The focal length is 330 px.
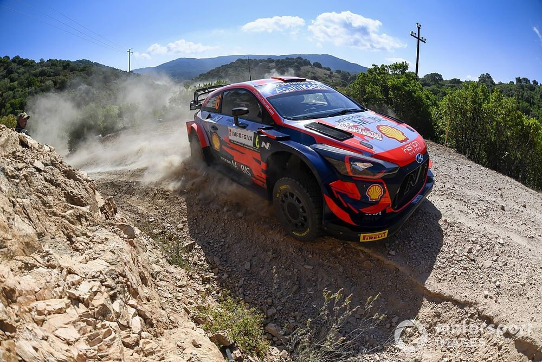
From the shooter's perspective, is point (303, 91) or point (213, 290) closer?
point (213, 290)

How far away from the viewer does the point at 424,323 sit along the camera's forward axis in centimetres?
347

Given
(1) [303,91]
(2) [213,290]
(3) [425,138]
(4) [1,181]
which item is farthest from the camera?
(3) [425,138]

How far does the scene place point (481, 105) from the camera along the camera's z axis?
1622cm

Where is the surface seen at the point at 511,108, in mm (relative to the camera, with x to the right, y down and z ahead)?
(11312, -3410, 15508)

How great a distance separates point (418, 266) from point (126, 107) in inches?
775

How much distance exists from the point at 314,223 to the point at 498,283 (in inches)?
83.5

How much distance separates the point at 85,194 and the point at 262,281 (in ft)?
7.59

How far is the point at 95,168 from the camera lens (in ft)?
27.8

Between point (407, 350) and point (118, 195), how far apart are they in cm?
530

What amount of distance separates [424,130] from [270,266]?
55.4 feet

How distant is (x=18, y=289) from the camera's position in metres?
2.05

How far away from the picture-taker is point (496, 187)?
6281 mm

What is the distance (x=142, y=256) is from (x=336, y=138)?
2570 mm

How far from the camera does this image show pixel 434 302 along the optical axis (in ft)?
11.8

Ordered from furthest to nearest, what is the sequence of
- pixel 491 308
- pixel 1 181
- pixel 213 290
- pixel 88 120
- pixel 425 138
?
1. pixel 88 120
2. pixel 425 138
3. pixel 213 290
4. pixel 491 308
5. pixel 1 181

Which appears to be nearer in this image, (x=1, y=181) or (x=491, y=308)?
(x=1, y=181)

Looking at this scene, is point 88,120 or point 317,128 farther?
point 88,120

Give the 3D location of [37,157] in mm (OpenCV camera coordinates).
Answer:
(-2430, -242, 3432)

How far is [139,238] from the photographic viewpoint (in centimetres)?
409

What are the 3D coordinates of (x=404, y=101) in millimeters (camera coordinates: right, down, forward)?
(7440, -4455, 18469)

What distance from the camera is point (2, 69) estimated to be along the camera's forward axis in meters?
38.2

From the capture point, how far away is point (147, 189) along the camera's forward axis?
6145 millimetres
